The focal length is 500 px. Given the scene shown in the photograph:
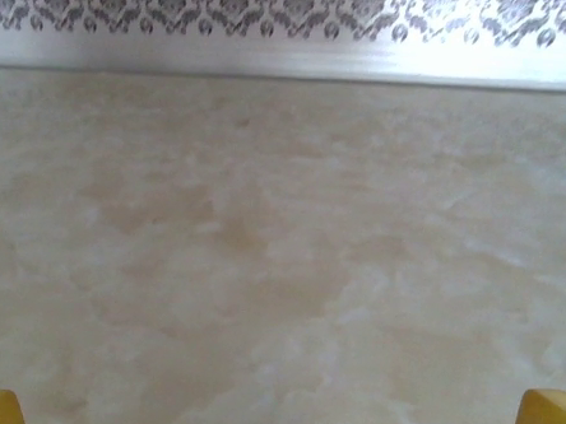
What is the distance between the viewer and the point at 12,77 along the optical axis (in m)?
0.501

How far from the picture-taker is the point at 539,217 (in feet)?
1.017

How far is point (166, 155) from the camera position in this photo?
0.377 meters

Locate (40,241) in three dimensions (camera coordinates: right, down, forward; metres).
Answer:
(-0.151, 0.018, 0.304)

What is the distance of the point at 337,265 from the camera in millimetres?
282

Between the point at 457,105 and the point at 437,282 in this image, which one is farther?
the point at 457,105

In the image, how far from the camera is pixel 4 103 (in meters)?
0.454

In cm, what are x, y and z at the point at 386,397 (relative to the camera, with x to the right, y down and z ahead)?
(4.5, 8.2, 21.7)

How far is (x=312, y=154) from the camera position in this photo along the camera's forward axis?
372mm

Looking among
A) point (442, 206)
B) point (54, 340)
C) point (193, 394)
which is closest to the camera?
point (193, 394)

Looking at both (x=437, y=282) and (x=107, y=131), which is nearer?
(x=437, y=282)

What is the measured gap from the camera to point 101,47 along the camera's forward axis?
505 millimetres

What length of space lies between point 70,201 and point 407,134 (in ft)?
0.831

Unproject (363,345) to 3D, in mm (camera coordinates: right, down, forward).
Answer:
(39, 64, 239)

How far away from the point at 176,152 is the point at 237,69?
15.1 centimetres

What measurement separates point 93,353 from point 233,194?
0.140 meters

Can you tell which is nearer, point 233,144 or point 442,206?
point 442,206

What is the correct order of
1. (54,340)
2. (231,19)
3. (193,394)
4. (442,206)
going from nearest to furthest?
(193,394) → (54,340) → (442,206) → (231,19)

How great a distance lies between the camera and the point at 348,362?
0.761ft

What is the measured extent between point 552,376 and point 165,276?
0.652ft

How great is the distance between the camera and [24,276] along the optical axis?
281mm

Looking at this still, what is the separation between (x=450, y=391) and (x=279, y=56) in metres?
0.353

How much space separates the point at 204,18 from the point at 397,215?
0.280m
